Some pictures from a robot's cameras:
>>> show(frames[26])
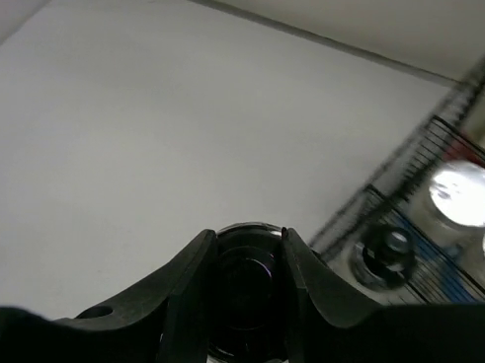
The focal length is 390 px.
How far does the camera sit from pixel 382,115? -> Relative to the camera, pixel 382,115 sits at a depth of 56.0 cm.
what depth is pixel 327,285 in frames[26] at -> Measured from the camera, pixel 327,285 in frames[26] is 8.9 cm away.
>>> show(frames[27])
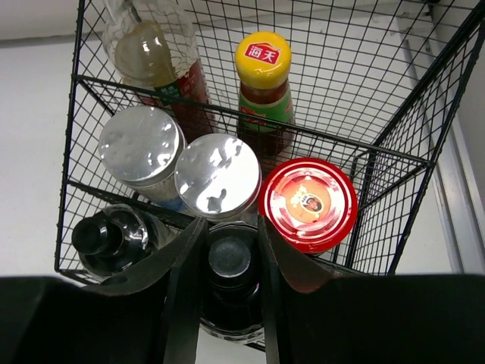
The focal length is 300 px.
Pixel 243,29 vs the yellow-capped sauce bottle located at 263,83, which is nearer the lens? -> In the comparison between pixel 243,29 and the yellow-capped sauce bottle located at 263,83, the closer to the camera is the yellow-capped sauce bottle located at 263,83.
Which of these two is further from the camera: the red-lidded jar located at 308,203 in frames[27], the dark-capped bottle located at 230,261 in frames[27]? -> Measured from the camera, the farther of the red-lidded jar located at 308,203 in frames[27] and the dark-capped bottle located at 230,261 in frames[27] is the red-lidded jar.
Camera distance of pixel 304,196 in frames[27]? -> Along the camera's viewing axis, pixel 304,196 in frames[27] is 19.4 cm out.
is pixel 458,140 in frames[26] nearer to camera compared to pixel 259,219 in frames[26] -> Yes
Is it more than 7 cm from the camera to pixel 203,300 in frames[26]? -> Yes
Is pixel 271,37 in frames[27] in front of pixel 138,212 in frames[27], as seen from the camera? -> Yes
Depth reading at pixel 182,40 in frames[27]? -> The camera sees pixel 182,40 in frames[27] at a depth of 19.9 cm.
